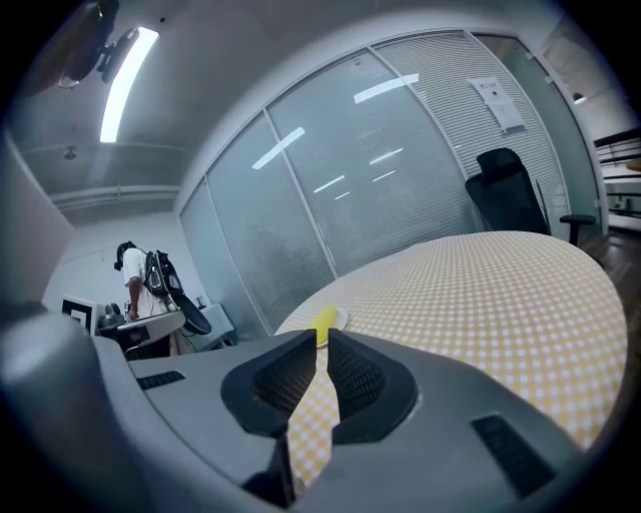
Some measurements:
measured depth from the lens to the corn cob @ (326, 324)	15 inches
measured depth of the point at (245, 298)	64 inches
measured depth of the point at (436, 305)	11 inches
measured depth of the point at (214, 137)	50 inches
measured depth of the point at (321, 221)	43 inches
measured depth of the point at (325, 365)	10 inches
